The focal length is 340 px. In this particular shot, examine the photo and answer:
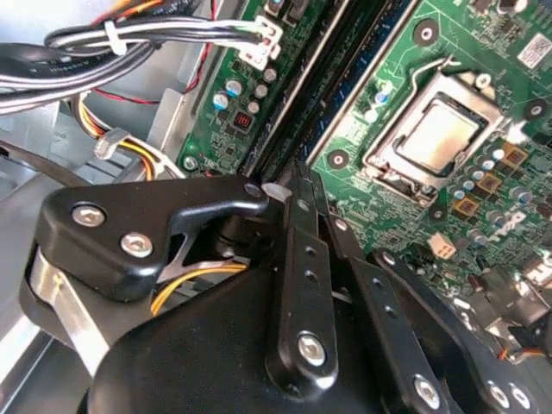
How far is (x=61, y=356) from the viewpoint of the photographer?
0.608ft

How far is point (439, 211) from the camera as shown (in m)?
0.21

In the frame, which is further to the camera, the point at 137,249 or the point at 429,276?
the point at 429,276

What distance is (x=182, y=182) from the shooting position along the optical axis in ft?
0.33

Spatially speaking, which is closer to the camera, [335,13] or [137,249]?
[137,249]

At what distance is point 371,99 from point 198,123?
9.3cm

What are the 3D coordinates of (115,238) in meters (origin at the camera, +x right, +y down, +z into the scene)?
(-0.034, 0.007, 0.072)

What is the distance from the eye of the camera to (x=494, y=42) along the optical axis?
16.3 centimetres

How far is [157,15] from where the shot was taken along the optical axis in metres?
0.12

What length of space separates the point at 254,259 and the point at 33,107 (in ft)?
0.32

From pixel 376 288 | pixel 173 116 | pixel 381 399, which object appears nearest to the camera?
pixel 381 399

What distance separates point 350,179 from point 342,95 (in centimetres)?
5.5

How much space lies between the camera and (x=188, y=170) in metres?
0.20

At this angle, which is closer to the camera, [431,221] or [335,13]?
[335,13]

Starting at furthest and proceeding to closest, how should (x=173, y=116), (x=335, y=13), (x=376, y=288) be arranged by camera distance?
(x=173, y=116), (x=335, y=13), (x=376, y=288)

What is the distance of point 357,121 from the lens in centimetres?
18.4

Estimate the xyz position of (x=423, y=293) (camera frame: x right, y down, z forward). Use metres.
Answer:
(0.048, 0.029, 0.110)

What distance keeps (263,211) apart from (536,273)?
220mm

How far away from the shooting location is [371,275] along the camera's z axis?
0.10m

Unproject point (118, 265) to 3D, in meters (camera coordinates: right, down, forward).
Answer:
(-0.031, 0.012, 0.068)

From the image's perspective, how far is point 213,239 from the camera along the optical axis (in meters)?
0.11

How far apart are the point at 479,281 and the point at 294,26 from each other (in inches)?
8.20

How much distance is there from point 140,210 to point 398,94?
147 millimetres
